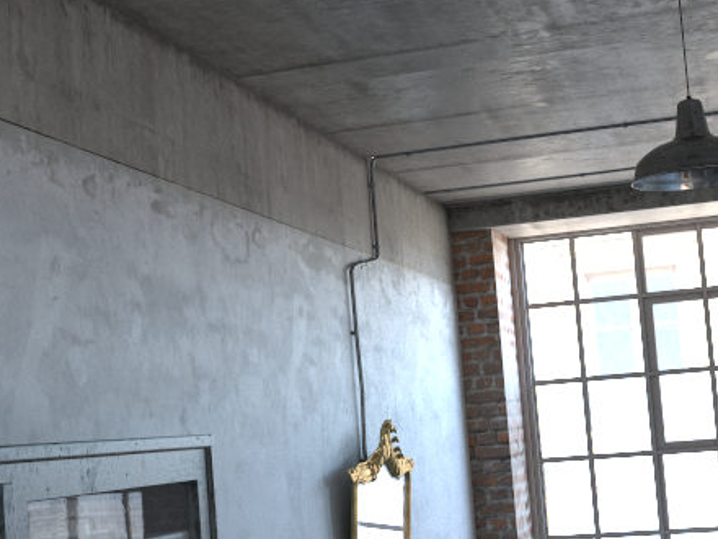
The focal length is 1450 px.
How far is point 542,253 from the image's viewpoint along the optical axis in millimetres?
11346

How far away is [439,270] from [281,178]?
3.40 metres

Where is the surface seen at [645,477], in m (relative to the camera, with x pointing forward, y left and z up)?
(10.97, -2.18, -1.59)

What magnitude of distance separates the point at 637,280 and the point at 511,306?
0.98m

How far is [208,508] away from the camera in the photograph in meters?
4.14

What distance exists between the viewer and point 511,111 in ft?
25.2

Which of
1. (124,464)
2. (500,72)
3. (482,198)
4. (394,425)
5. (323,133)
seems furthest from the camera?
(482,198)

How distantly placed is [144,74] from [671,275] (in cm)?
643

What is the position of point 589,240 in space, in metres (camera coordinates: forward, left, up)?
(11.25, -1.80, 0.22)

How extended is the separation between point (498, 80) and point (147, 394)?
2619mm

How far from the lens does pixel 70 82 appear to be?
4.93 meters

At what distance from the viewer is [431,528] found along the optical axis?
921 cm

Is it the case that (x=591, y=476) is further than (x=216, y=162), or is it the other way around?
(x=591, y=476)

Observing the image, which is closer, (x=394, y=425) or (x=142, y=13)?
(x=142, y=13)

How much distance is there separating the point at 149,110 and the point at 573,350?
20.7 feet

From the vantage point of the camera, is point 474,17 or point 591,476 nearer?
point 474,17

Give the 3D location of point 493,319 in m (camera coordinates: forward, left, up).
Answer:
(10.61, -0.99, -0.37)

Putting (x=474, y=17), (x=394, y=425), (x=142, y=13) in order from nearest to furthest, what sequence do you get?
(x=142, y=13), (x=474, y=17), (x=394, y=425)

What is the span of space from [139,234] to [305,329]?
1925 mm

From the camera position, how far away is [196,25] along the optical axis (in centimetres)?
568

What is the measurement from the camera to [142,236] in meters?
5.36

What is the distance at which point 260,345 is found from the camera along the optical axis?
6464mm

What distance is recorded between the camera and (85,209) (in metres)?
4.93
